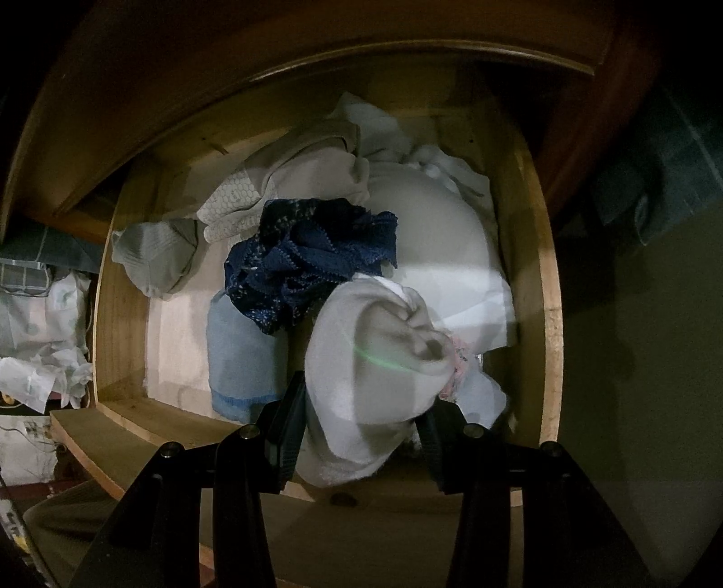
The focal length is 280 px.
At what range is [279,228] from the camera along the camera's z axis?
4.82 inches

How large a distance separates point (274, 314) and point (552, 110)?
179mm

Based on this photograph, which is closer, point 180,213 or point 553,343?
point 553,343

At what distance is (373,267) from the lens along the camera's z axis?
122 millimetres

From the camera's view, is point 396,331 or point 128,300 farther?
point 128,300

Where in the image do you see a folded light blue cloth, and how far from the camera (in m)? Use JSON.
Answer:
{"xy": [240, 358], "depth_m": 0.164}

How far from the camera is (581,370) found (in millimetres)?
229

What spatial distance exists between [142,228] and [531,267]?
0.314 metres

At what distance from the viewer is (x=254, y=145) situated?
0.781ft

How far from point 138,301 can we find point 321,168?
24.9 centimetres

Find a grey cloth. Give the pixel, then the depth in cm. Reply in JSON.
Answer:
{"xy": [154, 257], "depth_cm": 20.1}

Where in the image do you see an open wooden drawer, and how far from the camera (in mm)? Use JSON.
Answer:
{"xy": [549, 316], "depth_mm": 105}

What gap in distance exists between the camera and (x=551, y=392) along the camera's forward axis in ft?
0.328

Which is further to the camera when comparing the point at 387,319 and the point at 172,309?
the point at 172,309

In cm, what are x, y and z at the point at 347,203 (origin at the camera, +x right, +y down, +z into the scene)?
(-0.7, -5.0, 12.8)

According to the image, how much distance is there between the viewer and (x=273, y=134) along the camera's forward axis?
23.1 centimetres

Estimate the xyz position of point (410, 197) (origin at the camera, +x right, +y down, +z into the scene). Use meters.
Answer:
(0.031, -0.068, 0.160)

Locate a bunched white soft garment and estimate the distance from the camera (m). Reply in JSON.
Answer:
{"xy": [375, 353], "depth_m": 0.091}

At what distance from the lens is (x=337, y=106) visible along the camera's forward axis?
0.192 metres

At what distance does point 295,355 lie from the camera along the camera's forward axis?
0.642 feet

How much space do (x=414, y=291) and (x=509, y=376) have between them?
94mm
